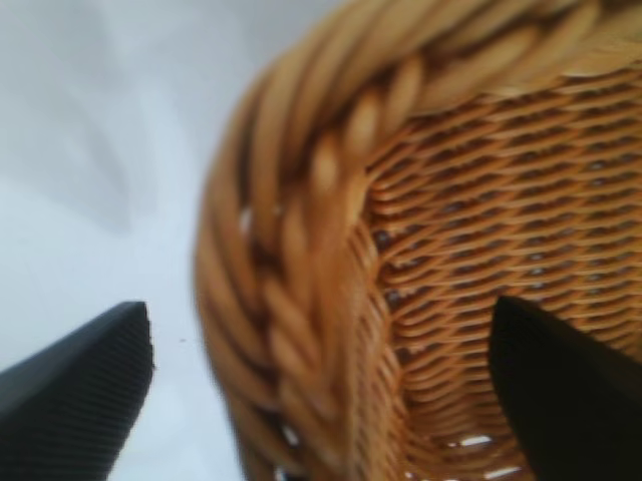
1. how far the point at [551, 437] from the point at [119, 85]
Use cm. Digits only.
12.9
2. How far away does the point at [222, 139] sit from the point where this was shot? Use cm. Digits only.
14.6
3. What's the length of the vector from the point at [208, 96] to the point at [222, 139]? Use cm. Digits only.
1.2
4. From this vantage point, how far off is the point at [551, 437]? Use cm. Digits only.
9.8
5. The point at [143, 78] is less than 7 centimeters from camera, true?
No
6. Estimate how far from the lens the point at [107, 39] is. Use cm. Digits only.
13.3
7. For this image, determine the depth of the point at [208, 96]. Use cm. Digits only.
14.2
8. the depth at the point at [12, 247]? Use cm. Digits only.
14.6
